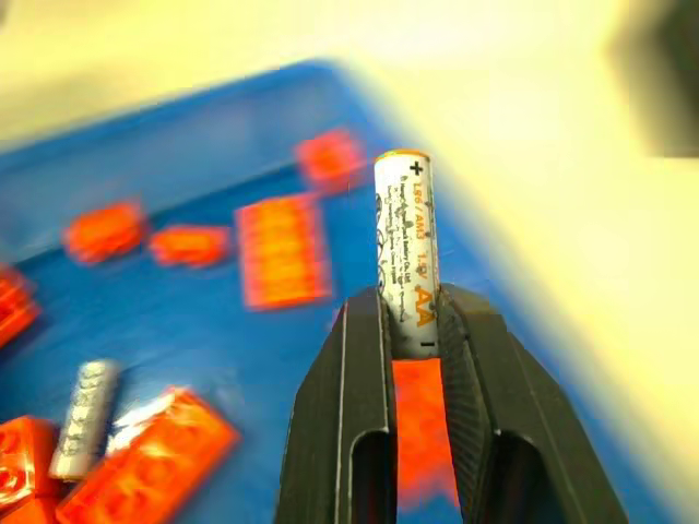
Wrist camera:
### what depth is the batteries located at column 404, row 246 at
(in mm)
94mm

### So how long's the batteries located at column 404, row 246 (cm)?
5cm

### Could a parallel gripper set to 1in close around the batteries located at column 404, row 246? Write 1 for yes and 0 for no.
1

